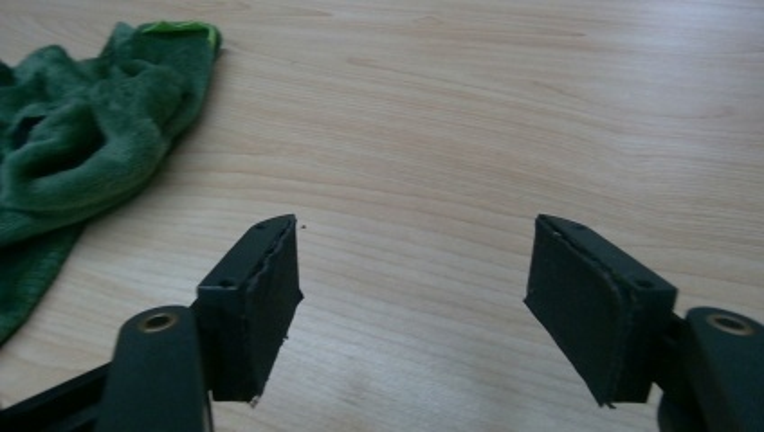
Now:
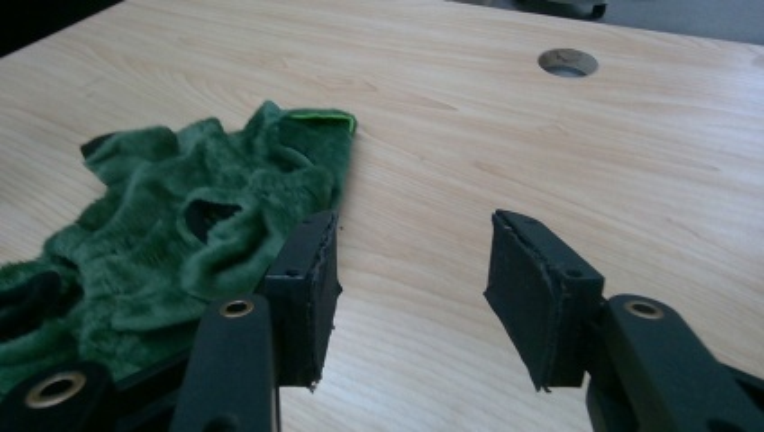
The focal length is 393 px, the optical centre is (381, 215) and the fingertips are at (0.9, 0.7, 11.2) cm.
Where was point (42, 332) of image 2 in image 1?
out of view
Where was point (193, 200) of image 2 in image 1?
[21, 120]
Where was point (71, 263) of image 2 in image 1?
out of view
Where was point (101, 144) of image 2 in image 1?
out of view
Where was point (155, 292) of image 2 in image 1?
out of view
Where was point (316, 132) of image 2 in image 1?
[168, 42]
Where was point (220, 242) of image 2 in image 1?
[34, 143]
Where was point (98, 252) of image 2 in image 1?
out of view
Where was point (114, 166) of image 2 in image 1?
out of view
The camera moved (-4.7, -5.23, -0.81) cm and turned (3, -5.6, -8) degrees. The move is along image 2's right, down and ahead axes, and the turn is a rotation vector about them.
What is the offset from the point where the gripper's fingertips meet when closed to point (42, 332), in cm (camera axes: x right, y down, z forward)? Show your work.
Match in image 1: out of view, so can't triangulate
Estimated depth ≈ 16.7 cm
Right of the camera ≈ -14.6 cm
Down from the camera ≈ 5.0 cm
Offset = (right, down, depth) − fingertips = (-14.6, 5.0, 16.7) − (0.9, 0.7, 11.2) = (-15.5, 4.3, 5.5) cm
Would the fingertips close on that exact spot? no
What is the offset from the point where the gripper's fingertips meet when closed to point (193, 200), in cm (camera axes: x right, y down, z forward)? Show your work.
Match in image 1: (21, 120)
Lens distortion: small
Without the rotation = (21, 120) rotated by (-3, 5.6, 8) degrees = (103, 106)
Parallax in y = 106 − 200 = -94 px
Pixels from centre = 106 − 215 = -109 px
Depth = (focal length × move down − pixels from centre × move ahead) ÷ parallax = (393 × (-5.23) − (-109) × (-0.81)) ÷ (-94) = (-2055.39 − 88.29) ÷ (-94) = -2143.68 ÷ (-94) = 22.8 cm
Right of the camera = (x − centre x) × depth ÷ focal length = (193 − 381) × 22.8 ÷ 393 = -10.9 cm
Down from the camera = (y − centre y) × depth ÷ focal length = (200 − 215) × 22.8 ÷ 393 = -0.9 cm
Offset = (right, down, depth) − fingertips = (-10.9, -0.9, 22.8) − (0.9, 0.7, 11.2) = (-11.8, -1.6, 11.6) cm
Would the fingertips close on that exact spot? no
